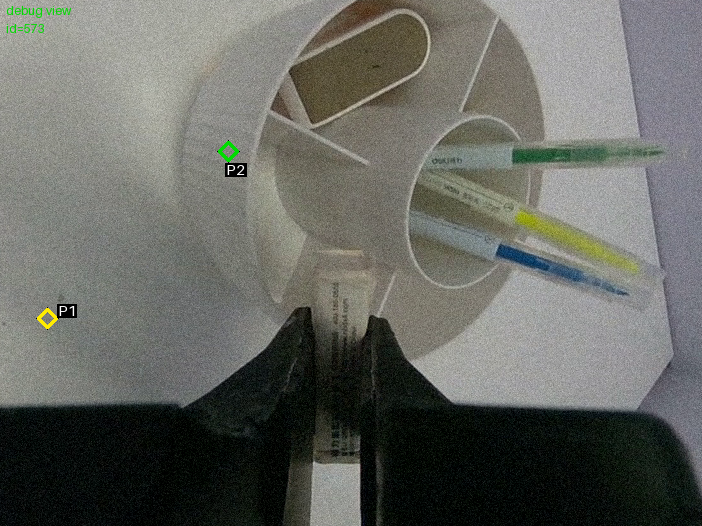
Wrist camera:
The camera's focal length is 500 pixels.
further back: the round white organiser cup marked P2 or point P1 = point P1
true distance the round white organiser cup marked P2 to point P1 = 12.0 centimetres
